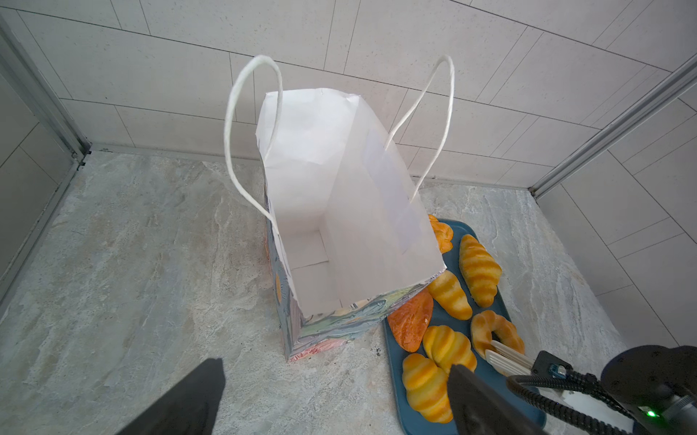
Operator: Does the hand's line of travel pass the paper bag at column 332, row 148 at a distance of 1 centimeter or less? (Y/N)
Robot: N.
Operator: What's the image-vertical offset of the teal tray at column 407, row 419 from the gripper's line in the wrist camera in centimeters? Number only. Positive means down.
Robot: 31.3
Operator: Where does the teal tray sit laterally compared with the fingertips in centimeters? Number only. Positive means right.
Robot: 11.1
Operator: Forward gap along the approach axis between gripper tips and the teal tray in centimeters? Number only.
Robot: 14.7
Operator: Along the line the hand is pointing, how far ahead of the fingertips does the paper bag lie in centimeters? Number only.
Robot: 28.1
